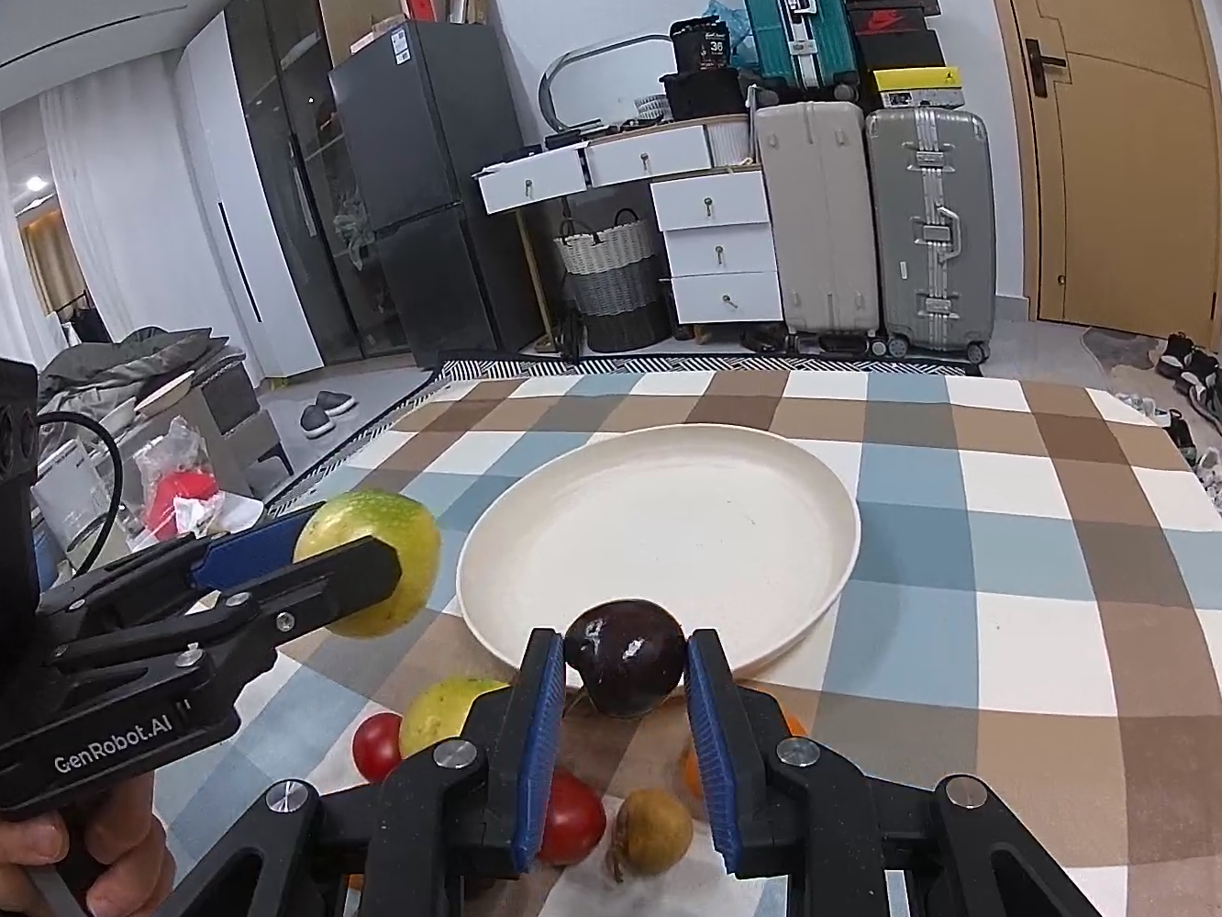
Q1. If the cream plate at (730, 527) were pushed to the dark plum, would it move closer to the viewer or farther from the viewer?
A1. Closer.

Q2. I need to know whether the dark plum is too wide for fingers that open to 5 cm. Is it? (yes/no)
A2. No.

